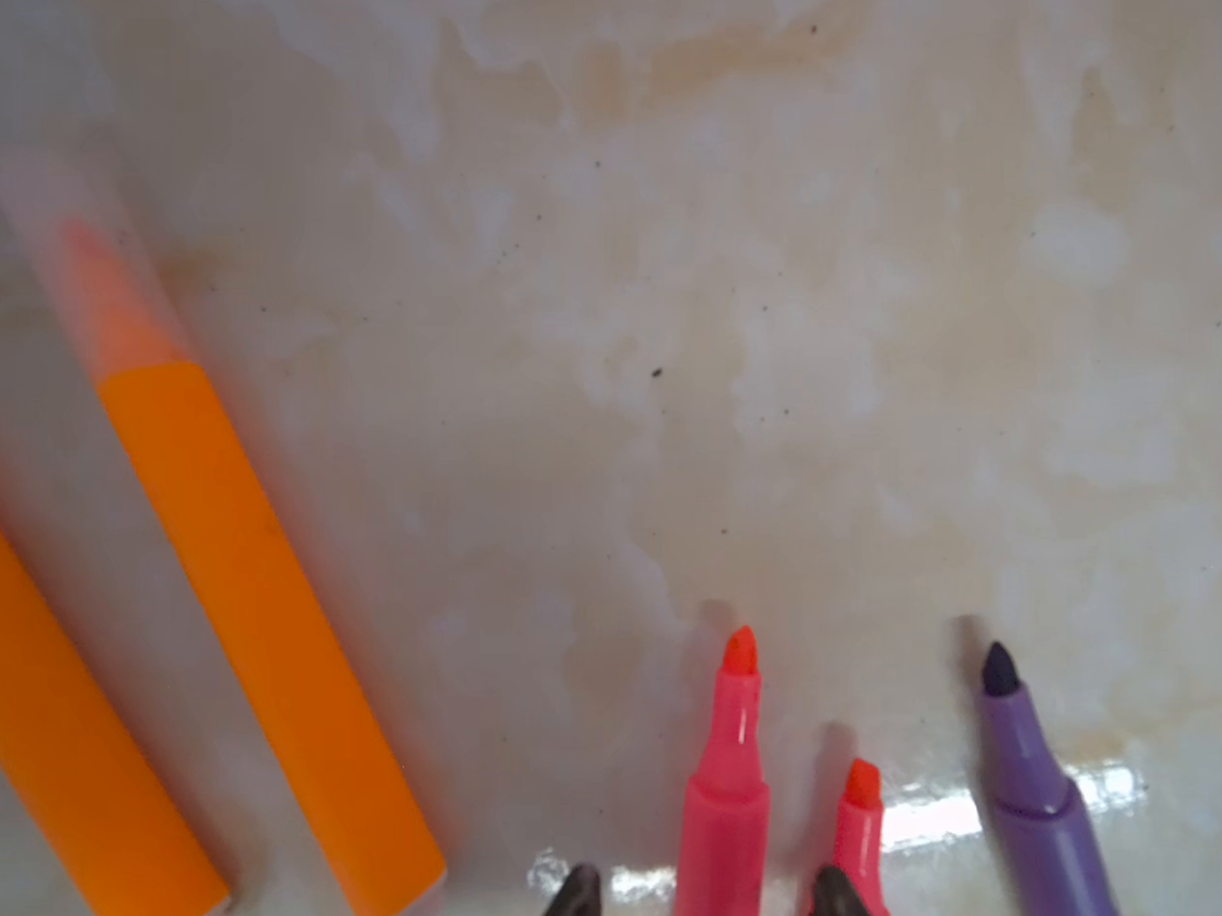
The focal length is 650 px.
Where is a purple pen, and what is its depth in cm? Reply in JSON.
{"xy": [1045, 826], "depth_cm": 11.0}
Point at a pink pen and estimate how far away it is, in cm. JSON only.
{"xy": [729, 794], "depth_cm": 11.1}
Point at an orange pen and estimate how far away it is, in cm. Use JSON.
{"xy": [67, 215], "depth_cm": 11.3}
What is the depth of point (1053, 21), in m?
0.11
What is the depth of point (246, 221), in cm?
11.4
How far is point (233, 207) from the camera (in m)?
0.11
